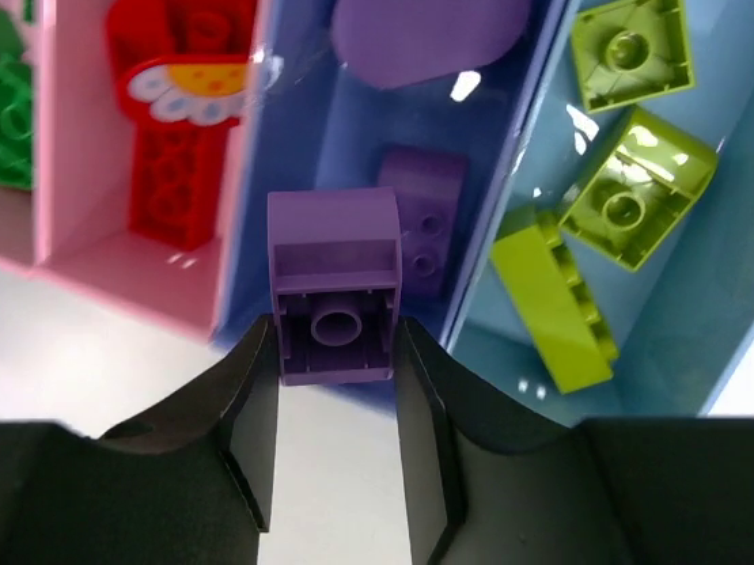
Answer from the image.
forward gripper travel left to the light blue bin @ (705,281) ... 16mm.
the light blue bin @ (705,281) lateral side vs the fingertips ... Right.
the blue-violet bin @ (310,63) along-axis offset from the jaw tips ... 85mm.
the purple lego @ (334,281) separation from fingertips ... 25mm.
